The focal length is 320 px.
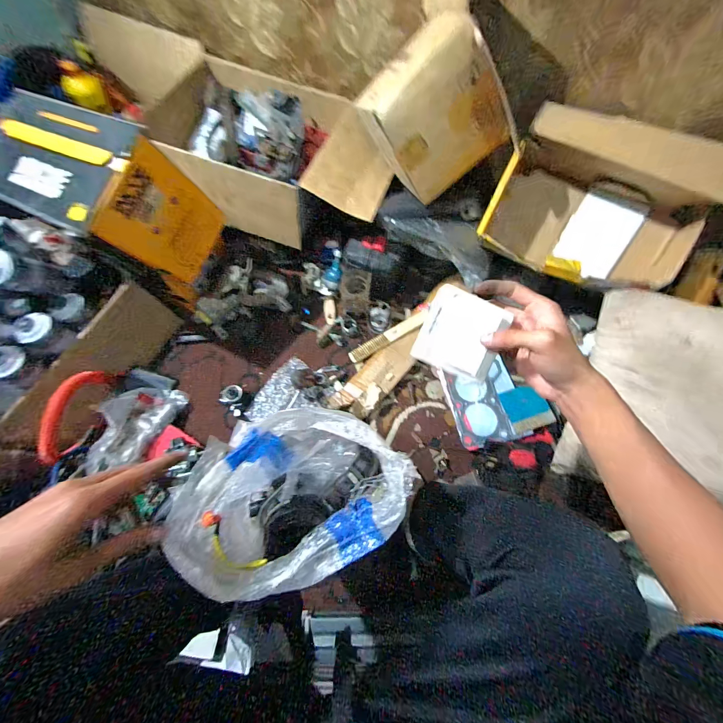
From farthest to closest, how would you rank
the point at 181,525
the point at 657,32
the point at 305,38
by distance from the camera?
the point at 305,38, the point at 657,32, the point at 181,525

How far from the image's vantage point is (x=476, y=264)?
0.741 metres

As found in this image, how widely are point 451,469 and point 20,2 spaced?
145.4 centimetres

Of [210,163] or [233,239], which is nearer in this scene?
[210,163]

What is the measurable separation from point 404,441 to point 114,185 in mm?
710

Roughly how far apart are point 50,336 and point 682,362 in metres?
1.163

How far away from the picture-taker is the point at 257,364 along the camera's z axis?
0.797 meters

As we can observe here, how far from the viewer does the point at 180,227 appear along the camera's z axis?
2.100ft

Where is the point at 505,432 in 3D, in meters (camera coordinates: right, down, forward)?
(0.327, 0.161, 0.720)

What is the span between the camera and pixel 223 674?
56.4 cm

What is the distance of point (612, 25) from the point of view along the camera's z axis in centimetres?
54.2

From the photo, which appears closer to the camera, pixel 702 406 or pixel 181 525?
pixel 181 525

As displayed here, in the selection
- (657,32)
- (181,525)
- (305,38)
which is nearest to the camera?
(181,525)

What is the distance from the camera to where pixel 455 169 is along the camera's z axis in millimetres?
653

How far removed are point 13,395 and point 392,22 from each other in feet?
3.481

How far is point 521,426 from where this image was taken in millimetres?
735

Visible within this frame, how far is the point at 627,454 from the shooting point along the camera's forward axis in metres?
0.302

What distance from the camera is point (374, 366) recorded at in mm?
790

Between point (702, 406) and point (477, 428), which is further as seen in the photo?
point (477, 428)

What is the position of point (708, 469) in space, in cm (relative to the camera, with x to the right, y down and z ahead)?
(58.4, 18.2, 53.4)

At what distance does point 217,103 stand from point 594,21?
31.46 inches

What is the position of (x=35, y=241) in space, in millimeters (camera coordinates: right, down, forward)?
(-729, -268, 710)

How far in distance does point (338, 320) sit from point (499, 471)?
1.739 ft
